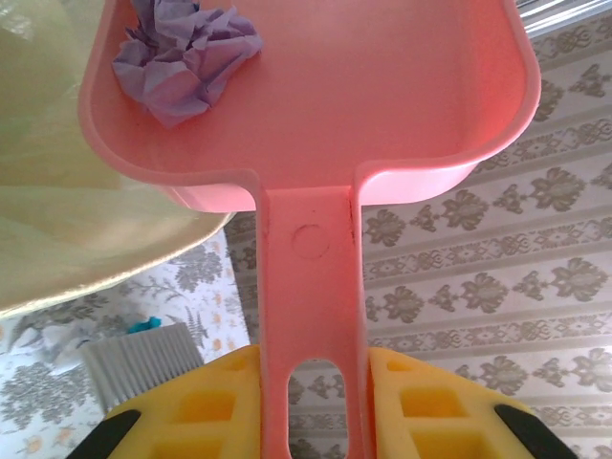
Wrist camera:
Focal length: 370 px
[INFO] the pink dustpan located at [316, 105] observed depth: 13.5 centimetres.
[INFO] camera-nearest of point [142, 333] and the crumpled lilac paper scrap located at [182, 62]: The crumpled lilac paper scrap located at [182, 62].
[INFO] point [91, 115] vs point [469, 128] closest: Point [91, 115].
